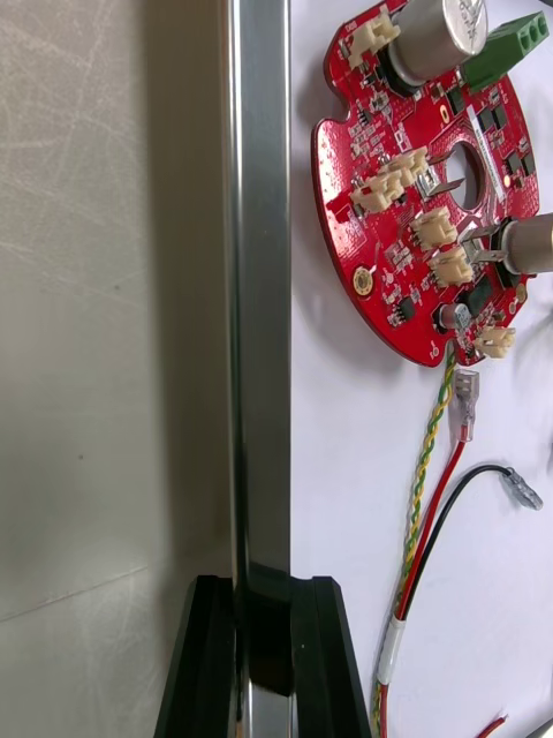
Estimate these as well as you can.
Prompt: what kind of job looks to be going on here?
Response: electronics or wiring work

Prompt: Give the depth of pixel (100, 432) relative to the camera.
Response: Depth: 9.9 centimeters.

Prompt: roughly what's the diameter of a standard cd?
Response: about 12 cm

Prompt: please estimate depth for pixel (436, 446)
Response: Maybe 15.4 centimeters.

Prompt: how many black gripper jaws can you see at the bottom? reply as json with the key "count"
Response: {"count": 2}

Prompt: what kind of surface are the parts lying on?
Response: a white tabletop with a metal edge

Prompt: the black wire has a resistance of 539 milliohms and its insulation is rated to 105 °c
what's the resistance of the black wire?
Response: 539 milliohms

Prompt: what's the real distance pixel (139, 142) to the board @ (427, 183)
Response: That's roughly 7.6 centimeters.

Prompt: Compute the depth of the board @ (427, 183) in camera coordinates.
Response: Looks like 12.3 centimeters.

